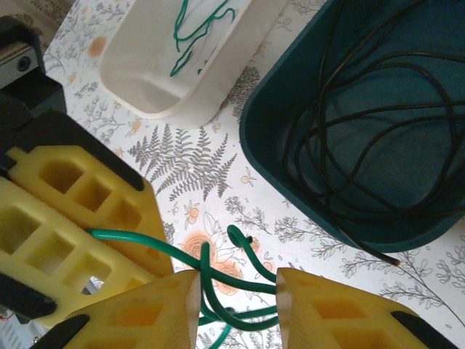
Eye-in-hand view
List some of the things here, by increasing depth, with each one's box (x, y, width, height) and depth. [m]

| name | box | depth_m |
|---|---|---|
| dark teal plastic bin | [240, 0, 225, 252] | 0.229 |
| black cable | [283, 0, 182, 265] | 0.263 |
| white plastic container | [99, 0, 188, 129] | 0.367 |

